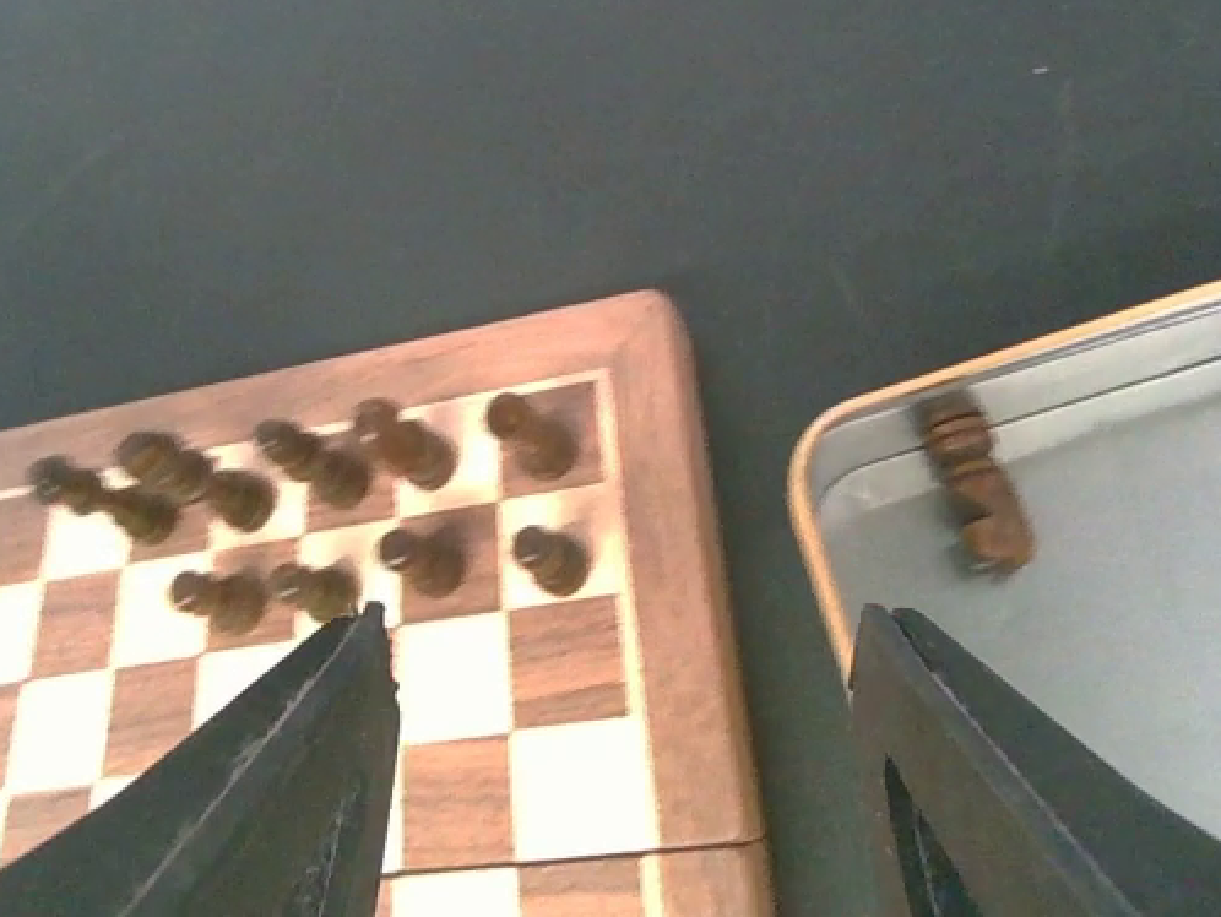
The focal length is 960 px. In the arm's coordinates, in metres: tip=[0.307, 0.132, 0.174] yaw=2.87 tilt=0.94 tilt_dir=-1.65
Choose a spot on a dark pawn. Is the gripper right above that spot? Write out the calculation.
Dark pawn: at (552, 560)
Going straight down, the gripper lands at: (793, 750)
Error right in the picture ≈ -0.050 m
Error up in the picture ≈ 0.041 m
Picture right, in the arm's axes = (cos(yaw), sin(yaw)) = (cos(2.87), sin(2.87)) = (-0.963, 0.268)
Picture up, in the arm's axes = (-sin(yaw), cos(yaw)) = (-0.268, -0.963)
Move = error right × picture right + error up × picture up = -0.050 × (-0.963, 0.268) + 0.041 × (-0.268, -0.963) = (0.037, -0.053) m
New position = tip + move = (0.307, 0.132) + (0.037, -0.053) = (0.344, 0.079) m
Length of the move = √(0.037² + (-0.053)²) = 0.065 m
Lined up (within 0.02 m)? 0.065 ≥ 0.02, so no
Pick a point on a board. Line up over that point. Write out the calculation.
Board: at (574, 758)
Going straight down, the gripper lands at: (793, 750)
Error right in the picture ≈ -0.050 m
Error up in the picture ≈ -0.003 m
Picture right, in the arm's axes = (cos(yaw), sin(yaw)) = (cos(2.87), sin(2.87)) = (-0.963, 0.268)
Picture up, in the arm's axes = (-sin(yaw), cos(yaw)) = (-0.268, -0.963)
Move = error right × picture right + error up × picture up = -0.050 × (-0.963, 0.268) + (-0.003) × (-0.268, -0.963) = (0.049, -0.011) m
New position = tip + move = (0.307, 0.132) + (0.049, -0.011) = (0.356, 0.121) m
Length of the move = √(0.049² + (-0.011)²) = 0.050 m
Lined up before the move (within 0.02 m)? 0.050 ≥ 0.02, so no
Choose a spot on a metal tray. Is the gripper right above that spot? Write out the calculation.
Metal tray: at (1197, 437)
Going straight down, the gripper lands at: (793, 750)
Error right in the picture ≈ 0.106 m
Error up in the picture ≈ 0.070 m
Picture right, in the arm's axes = (cos(yaw), sin(yaw)) = (cos(2.87), sin(2.87)) = (-0.963, 0.268)
Picture up, in the arm's axes = (-sin(yaw), cos(yaw)) = (-0.268, -0.963)
Move = error right × picture right + error up × picture up = 0.106 × (-0.963, 0.268) + 0.070 × (-0.268, -0.963) = (-0.121, -0.039) m
New position = tip + move = (0.307, 0.132) + (-0.121, -0.039) = (0.186, 0.093) m
Length of the move = √((-0.121)² + (-0.039)²) = 0.127 m
Lined up (within 0.02 m)? 0.127 ≥ 0.02, so no
